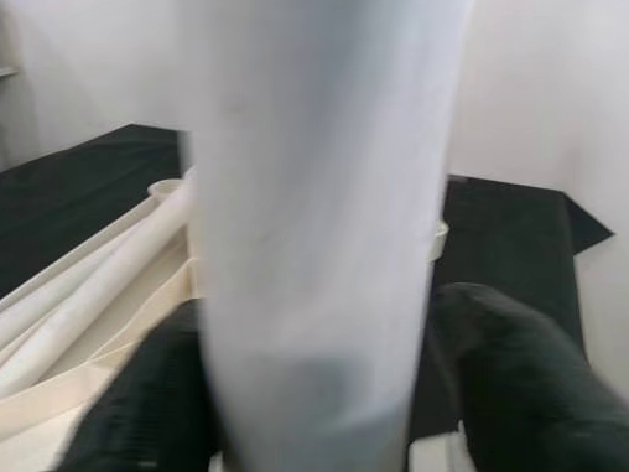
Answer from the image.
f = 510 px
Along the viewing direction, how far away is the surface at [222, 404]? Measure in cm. 7.0 cm or so.
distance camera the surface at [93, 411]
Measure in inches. Somewhere near 2.5 in.
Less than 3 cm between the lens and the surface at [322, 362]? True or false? False
